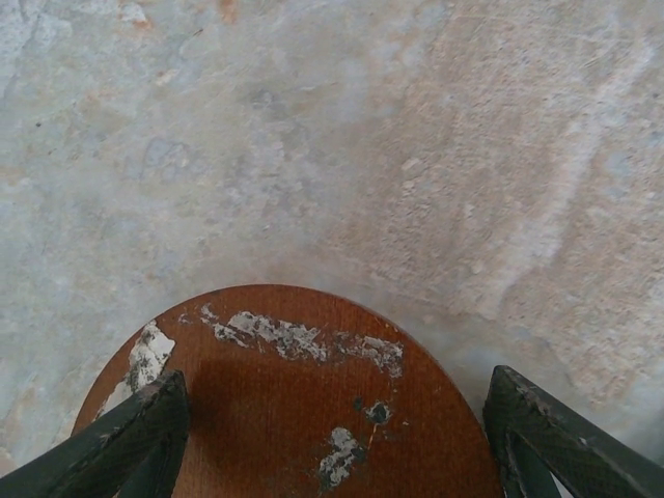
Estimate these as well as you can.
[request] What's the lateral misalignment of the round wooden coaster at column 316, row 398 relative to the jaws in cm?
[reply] 0.4 centimetres left
